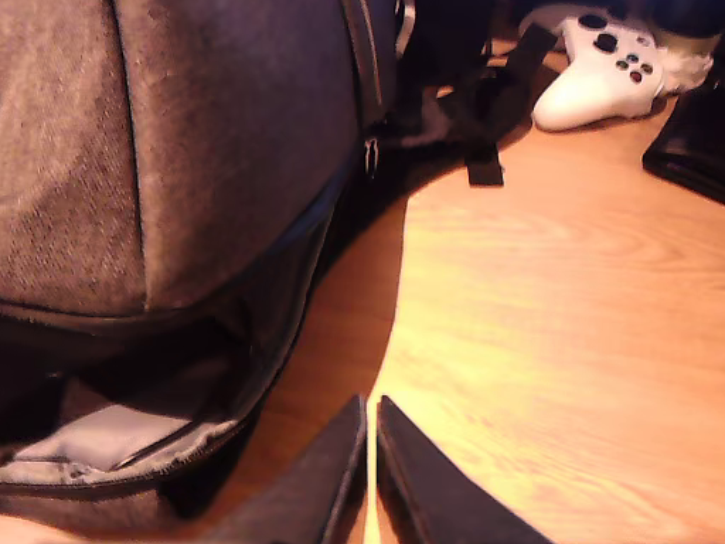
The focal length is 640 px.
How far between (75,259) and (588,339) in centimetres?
32.0

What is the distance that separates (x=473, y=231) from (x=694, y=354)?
0.538 ft

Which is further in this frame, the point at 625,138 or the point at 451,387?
the point at 625,138

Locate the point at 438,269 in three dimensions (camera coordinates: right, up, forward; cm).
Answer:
(5.3, 0.1, 44.5)

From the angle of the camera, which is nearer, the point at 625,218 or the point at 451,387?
the point at 451,387

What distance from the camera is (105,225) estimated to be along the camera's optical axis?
0.627 feet

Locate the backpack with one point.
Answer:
(70, 123)

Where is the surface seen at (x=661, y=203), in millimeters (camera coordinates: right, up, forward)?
(225, 51, 484)

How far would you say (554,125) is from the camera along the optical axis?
0.525 metres

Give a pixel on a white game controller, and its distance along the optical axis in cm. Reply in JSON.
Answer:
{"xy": [606, 72], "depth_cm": 51.5}

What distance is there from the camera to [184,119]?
193 mm

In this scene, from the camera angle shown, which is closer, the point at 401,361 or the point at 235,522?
the point at 235,522

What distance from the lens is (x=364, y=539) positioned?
0.334 meters

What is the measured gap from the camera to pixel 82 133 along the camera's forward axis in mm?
187

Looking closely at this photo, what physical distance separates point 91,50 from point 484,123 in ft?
1.230

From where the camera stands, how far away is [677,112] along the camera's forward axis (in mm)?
517

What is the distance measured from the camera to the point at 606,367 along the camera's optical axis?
1.303 feet

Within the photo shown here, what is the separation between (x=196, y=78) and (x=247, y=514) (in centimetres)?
14.5

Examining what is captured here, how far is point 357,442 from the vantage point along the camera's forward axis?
10.8 cm
